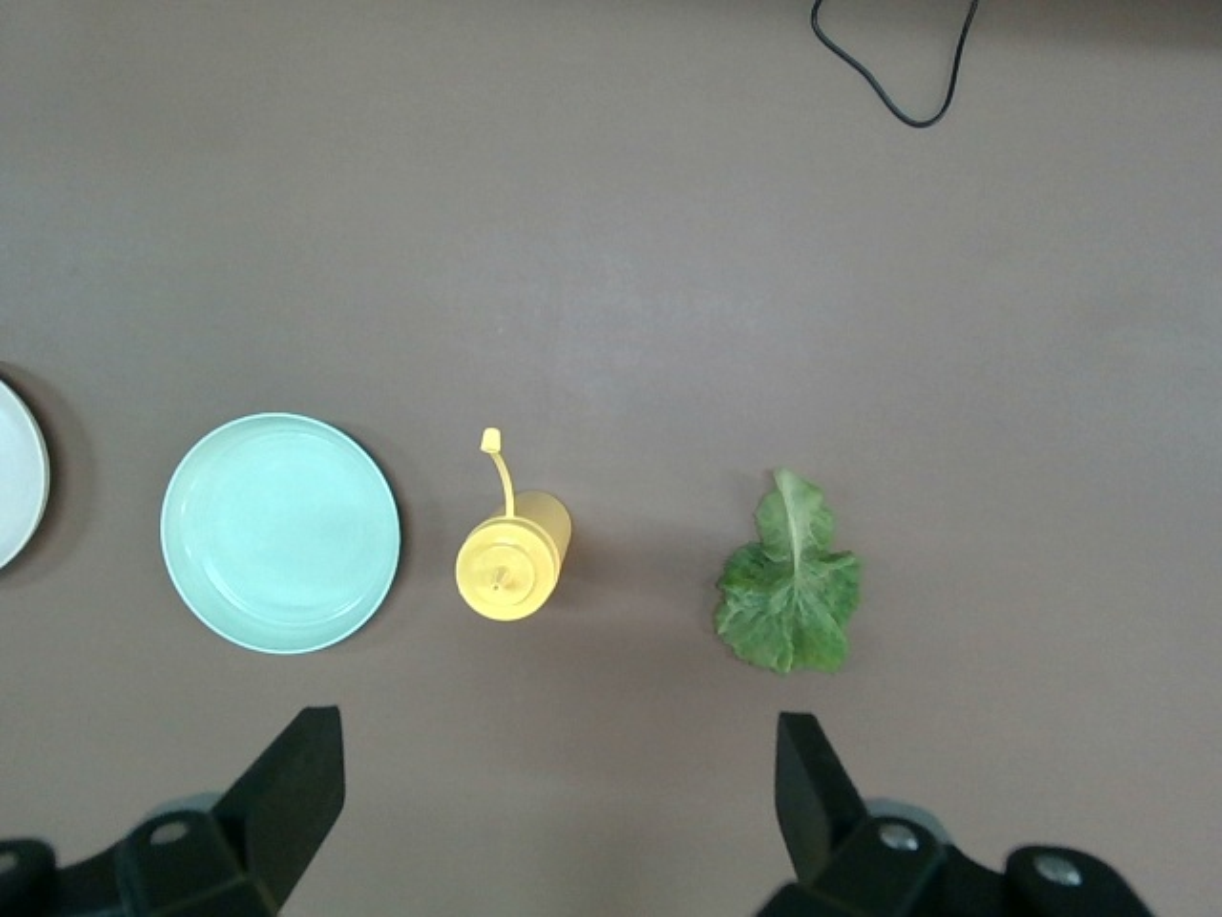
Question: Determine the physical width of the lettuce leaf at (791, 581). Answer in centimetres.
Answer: Best guess: 10.9 cm.

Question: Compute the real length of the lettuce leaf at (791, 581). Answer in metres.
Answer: 0.157 m, roughly.

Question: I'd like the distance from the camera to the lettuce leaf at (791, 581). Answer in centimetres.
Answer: Somewhere near 59.3 cm.

